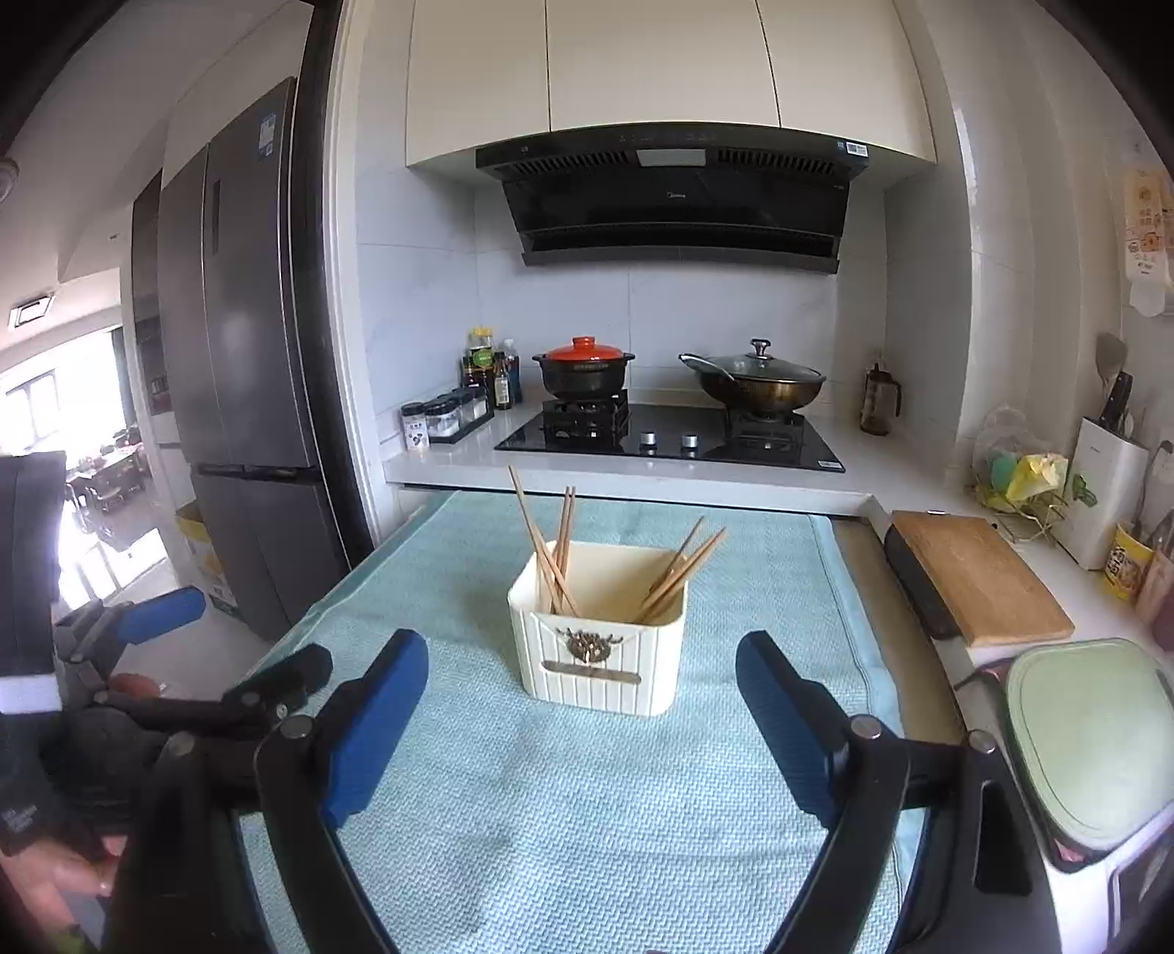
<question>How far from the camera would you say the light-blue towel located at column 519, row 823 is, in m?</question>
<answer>0.314m</answer>
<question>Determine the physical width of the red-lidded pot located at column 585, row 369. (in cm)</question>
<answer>20.5cm</answer>
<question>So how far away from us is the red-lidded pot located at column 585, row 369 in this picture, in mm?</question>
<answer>1010mm</answer>
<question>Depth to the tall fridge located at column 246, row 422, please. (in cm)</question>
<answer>98.1cm</answer>
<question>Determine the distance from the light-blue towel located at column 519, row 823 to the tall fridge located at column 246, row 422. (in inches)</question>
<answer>47.5in</answer>
